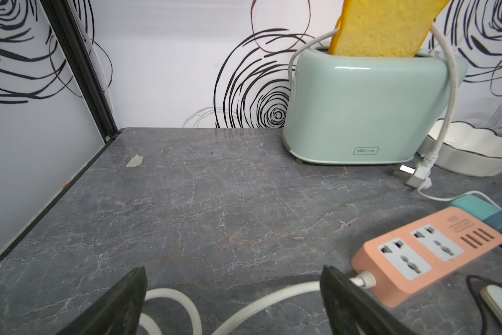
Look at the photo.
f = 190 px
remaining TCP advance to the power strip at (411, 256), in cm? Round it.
7 centimetres
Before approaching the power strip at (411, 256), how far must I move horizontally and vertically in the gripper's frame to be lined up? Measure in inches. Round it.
7 inches right; 3 inches down
